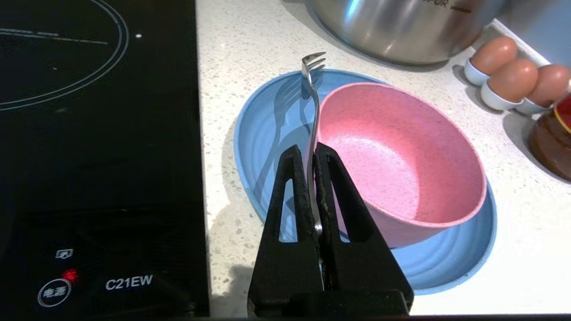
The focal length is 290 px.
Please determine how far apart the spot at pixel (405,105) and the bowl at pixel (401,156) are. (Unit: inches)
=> About 1.7 in, straight-line.
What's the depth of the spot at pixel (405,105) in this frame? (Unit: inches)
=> Its depth is about 8.6 in.
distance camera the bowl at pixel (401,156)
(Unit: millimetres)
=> The camera is 237 mm from the bowl at pixel (401,156).
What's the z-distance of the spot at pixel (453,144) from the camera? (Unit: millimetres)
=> It's about 207 mm away.
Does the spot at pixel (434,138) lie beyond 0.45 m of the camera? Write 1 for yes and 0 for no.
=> 0
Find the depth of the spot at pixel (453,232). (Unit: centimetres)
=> Its depth is about 21.0 cm.
